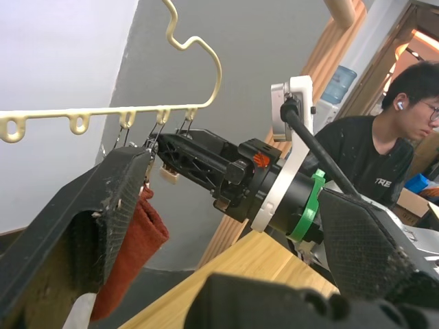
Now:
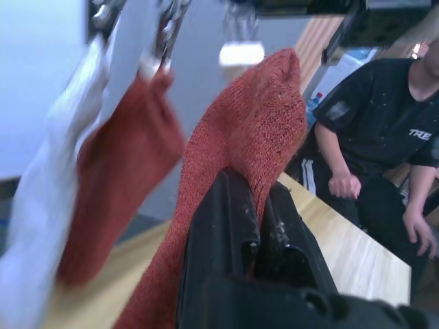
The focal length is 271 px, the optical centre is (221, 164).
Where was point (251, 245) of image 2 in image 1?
on the gripper
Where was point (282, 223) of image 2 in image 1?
on the gripper
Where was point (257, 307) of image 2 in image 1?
on the gripper
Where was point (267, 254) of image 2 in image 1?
on the gripper
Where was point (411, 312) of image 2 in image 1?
on the gripper
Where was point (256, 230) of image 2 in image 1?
on the gripper
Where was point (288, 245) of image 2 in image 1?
on the gripper
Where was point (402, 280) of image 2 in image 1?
out of view
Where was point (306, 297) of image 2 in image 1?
on the gripper
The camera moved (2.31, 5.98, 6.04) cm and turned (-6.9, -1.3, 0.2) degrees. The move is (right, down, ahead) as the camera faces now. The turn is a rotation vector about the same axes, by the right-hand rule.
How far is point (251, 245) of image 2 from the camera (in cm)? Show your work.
In image 1: it moves with the camera, so can't triangulate
Estimated depth ≈ 6.1 cm
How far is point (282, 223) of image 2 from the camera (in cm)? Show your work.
In image 1: it moves with the camera, so can't triangulate
Estimated depth ≈ 6.6 cm
